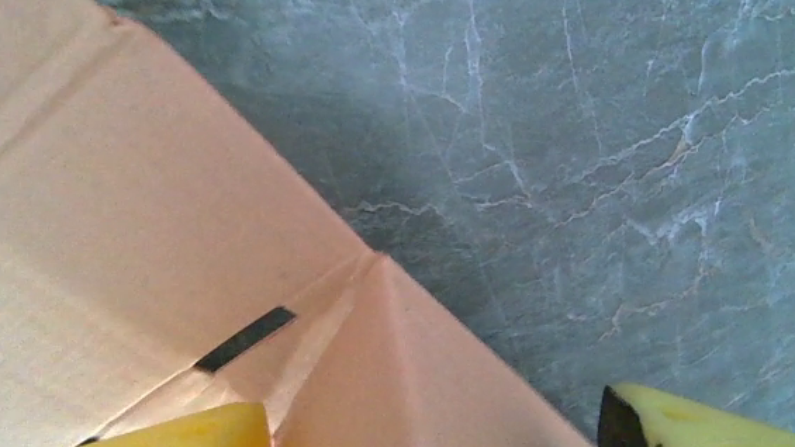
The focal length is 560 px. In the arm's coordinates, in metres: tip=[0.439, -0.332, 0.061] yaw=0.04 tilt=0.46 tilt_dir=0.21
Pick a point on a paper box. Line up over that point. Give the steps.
Paper box: pixel (148, 228)
Spot straight below the gripper: (355, 303)
Gap right in the image ≈ -0.038 m
Gap up in the image ≈ 0.030 m
Image right, in the arm's axes = (cos(yaw), sin(yaw)) = (cos(0.04), sin(0.04)) = (0.999, 0.040)
Image up, in the arm's axes = (-sin(yaw), cos(yaw)) = (-0.040, 0.999)
Move = gap right × image right + gap up × image up = -0.038 × (0.999, 0.040) + 0.030 × (-0.040, 0.999) = (-0.039, 0.028) m
New position = tip + move = (0.439, -0.332) + (-0.039, 0.028) = (0.400, -0.304) m
Length of the move = √((-0.039)² + 0.028²) = 0.048 m
Lined up already (within 0.02 m)? 0.048 ≥ 0.02, so no
